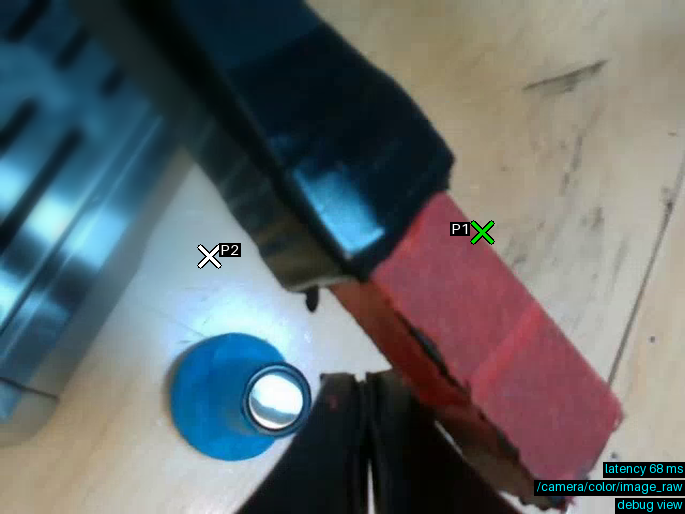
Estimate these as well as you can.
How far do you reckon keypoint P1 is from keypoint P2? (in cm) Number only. 13.9
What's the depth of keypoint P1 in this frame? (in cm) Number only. 33.2
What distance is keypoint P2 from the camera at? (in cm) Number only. 27.6
